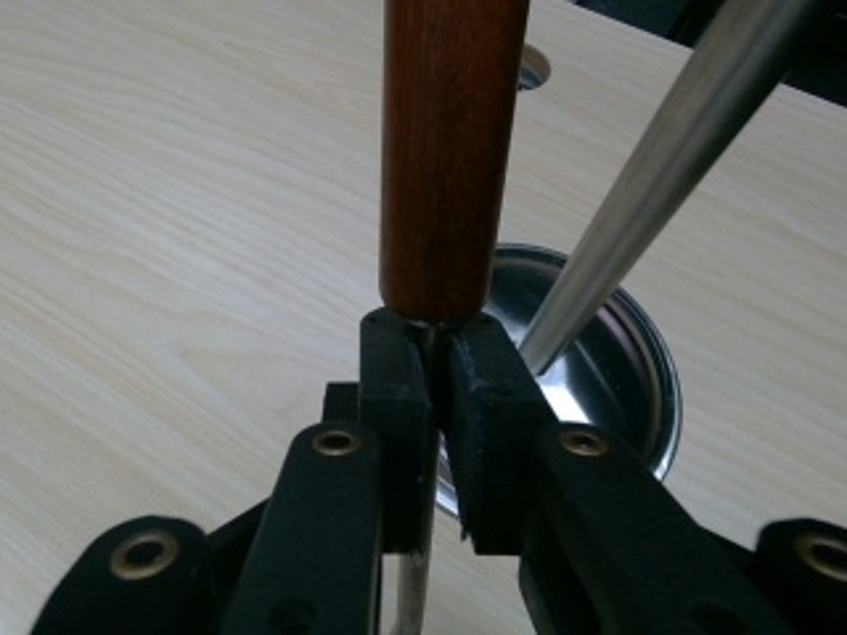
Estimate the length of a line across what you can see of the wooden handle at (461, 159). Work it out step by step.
Physical size ≈ 1.7 cm
Edges: (383, 154), (505, 163)
Size in the image = sqrt((505 - 383)^2 + (163 - 154)^2) = 122 px
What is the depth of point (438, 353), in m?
0.093
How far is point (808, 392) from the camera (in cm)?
27.8
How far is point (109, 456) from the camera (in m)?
0.250
